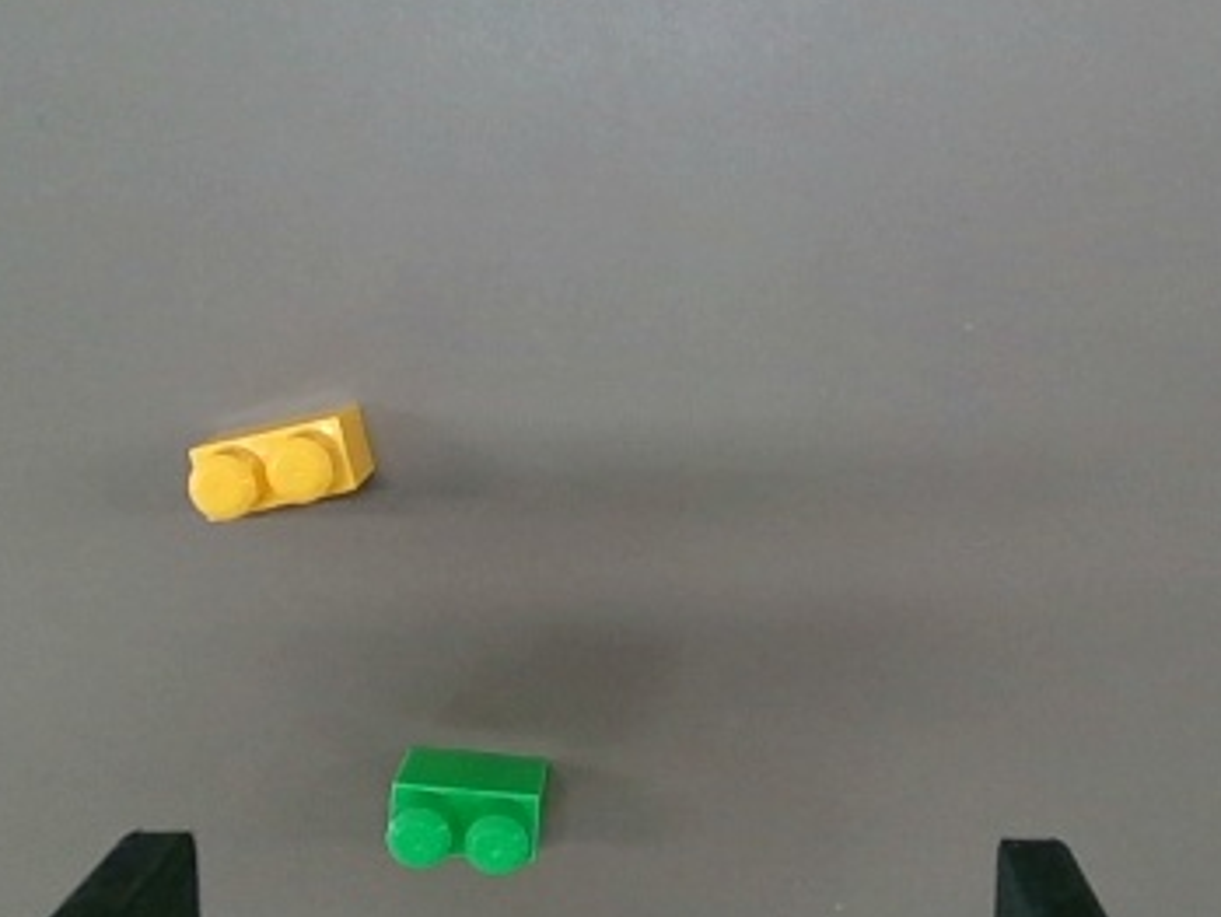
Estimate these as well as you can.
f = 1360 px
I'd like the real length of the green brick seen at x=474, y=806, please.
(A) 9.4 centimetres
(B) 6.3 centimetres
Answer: B
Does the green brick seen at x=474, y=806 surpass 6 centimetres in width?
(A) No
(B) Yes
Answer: A
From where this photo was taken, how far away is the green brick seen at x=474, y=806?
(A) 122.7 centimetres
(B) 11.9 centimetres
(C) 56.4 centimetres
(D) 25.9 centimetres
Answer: C
